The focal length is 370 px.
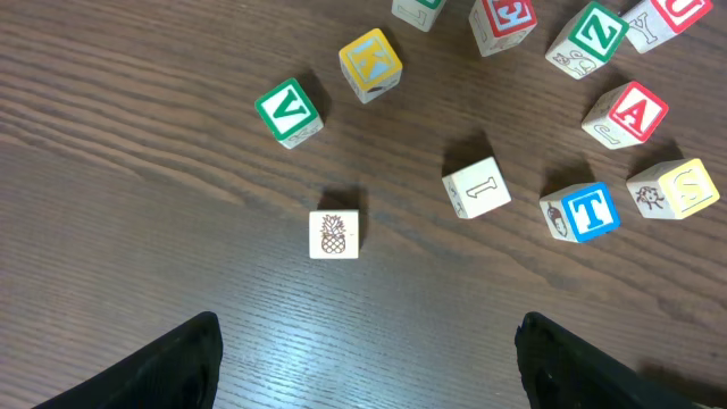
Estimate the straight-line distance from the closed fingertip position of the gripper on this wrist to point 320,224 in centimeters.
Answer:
13.7

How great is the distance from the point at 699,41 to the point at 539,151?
13.9 centimetres

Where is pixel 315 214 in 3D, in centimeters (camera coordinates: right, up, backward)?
(-3.1, -0.5, -22.8)

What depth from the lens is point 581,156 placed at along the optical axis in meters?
0.259

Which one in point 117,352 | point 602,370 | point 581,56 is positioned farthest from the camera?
point 117,352

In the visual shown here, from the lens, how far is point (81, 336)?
259mm

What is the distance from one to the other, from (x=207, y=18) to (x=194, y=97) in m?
0.057

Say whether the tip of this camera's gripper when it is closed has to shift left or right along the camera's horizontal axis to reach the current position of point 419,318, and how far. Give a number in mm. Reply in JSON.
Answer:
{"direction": "right", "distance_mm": 39}

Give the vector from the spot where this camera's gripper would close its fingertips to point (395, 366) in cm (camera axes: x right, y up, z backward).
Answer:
(2.2, -7.9, -16.3)

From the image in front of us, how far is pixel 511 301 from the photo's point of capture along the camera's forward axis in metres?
0.259

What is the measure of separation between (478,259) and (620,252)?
0.101 meters

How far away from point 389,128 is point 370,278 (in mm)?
106

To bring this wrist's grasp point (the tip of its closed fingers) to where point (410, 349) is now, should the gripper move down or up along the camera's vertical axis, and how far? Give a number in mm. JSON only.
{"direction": "down", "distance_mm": 67}

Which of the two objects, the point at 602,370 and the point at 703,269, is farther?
the point at 703,269

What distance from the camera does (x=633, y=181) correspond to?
25.4 cm

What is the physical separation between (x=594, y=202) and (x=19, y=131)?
1.288ft

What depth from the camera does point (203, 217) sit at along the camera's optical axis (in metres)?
0.259

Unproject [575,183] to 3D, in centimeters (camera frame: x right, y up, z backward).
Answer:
(14.8, 1.6, -25.9)

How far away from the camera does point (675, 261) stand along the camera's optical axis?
0.259 metres

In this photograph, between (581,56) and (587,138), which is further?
(587,138)

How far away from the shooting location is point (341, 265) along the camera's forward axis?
0.259m

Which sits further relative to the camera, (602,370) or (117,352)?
(117,352)

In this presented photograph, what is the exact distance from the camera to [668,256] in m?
0.259

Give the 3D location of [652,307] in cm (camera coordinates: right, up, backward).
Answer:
(20.3, -7.2, -25.9)

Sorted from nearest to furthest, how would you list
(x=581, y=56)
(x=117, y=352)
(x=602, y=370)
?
(x=602, y=370) < (x=581, y=56) < (x=117, y=352)

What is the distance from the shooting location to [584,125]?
25.4 centimetres

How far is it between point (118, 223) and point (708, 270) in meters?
0.419
